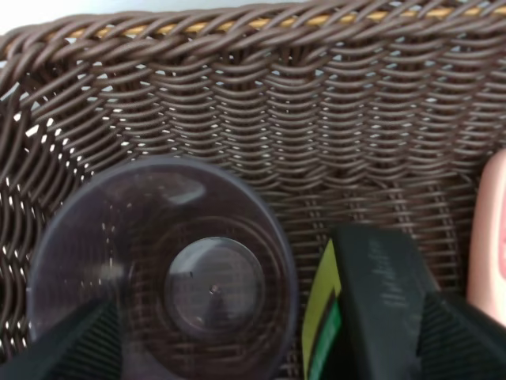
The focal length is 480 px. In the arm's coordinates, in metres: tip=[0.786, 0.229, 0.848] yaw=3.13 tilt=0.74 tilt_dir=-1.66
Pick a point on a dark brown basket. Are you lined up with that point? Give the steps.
Dark brown basket: at (357, 111)
Spot straight below the gripper: (247, 331)
Error right in the image ≈ 0.043 m
Error up in the image ≈ 0.085 m
Image right, in the arm's axes = (cos(yaw), sin(yaw)) = (cos(3.13), sin(3.13)) = (-1.000, 0.012)
Image up, in the arm's axes = (-sin(yaw), cos(yaw)) = (-0.012, -1.000)
Move = error right × image right + error up × image up = 0.043 × (-1.000, 0.012) + 0.085 × (-0.012, -1.000) = (-0.044, -0.084) m
New position = tip + move = (0.786, 0.229) + (-0.044, -0.084) = (0.742, 0.145) m
Length of the move = √((-0.044)² + (-0.084)²) = 0.095 m
Lined up (within 0.02 m)? 0.095 ≥ 0.02, so no
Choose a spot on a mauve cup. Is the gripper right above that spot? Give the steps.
Mauve cup: at (225, 298)
Spot straight below the gripper: (247, 331)
Error right in the image ≈ -0.010 m
Error up in the image ≈ 0.015 m
Image right, in the arm's axes = (cos(yaw), sin(yaw)) = (cos(3.13), sin(3.13)) = (-1.000, 0.012)
Image up, in the arm's axes = (-sin(yaw), cos(yaw)) = (-0.012, -1.000)
Move = error right × image right + error up × image up = -0.010 × (-1.000, 0.012) + 0.015 × (-0.012, -1.000) = (0.010, -0.015) m
New position = tip + move = (0.786, 0.229) + (0.010, -0.015) = (0.796, 0.214) m
Length of the move = √(0.010² + (-0.015)²) = 0.018 m
Lined up (within 0.02 m)? 0.018 < 0.02, so yes
